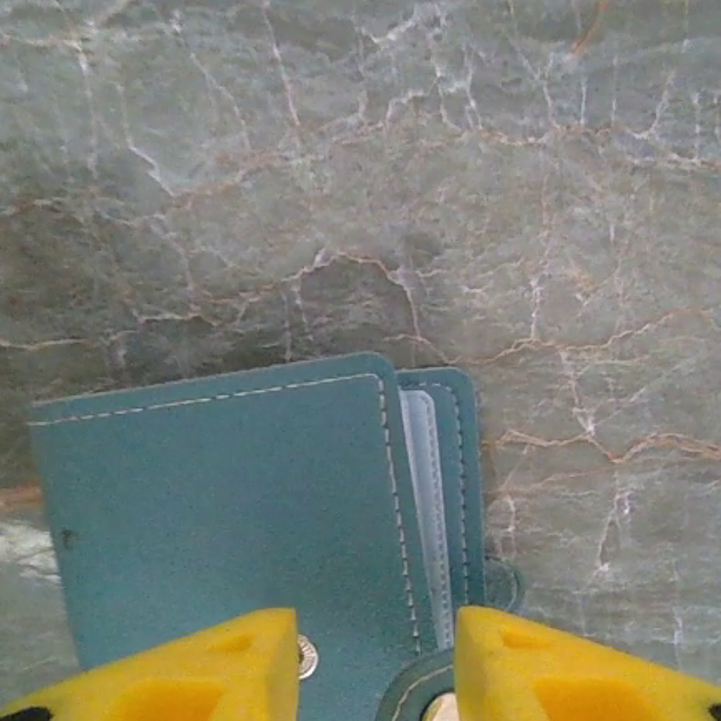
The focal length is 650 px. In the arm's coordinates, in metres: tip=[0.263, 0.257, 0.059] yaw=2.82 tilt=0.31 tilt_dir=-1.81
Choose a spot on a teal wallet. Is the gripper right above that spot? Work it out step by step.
Teal wallet: at (314, 485)
Going straight down, the gripper lands at: (380, 578)
Error right in the image ≈ -0.012 m
Error up in the image ≈ 0.016 m
Image right, in the arm's axes = (cos(yaw), sin(yaw)) = (cos(2.82), sin(2.82)) = (-0.949, 0.316)
Image up, in the arm's axes = (-sin(yaw), cos(yaw)) = (-0.316, -0.949)
Move = error right × image right + error up × image up = -0.012 × (-0.949, 0.316) + 0.016 × (-0.316, -0.949) = (0.006, -0.019) m
Target = tip + move = (0.263, 0.257) + (0.006, -0.019) = (0.269, 0.238) m
Length of the move = √(0.006² + (-0.019)²) = 0.01992 m
Lined up (within 0.02 m)? 0.01992 < 0.02, so yes
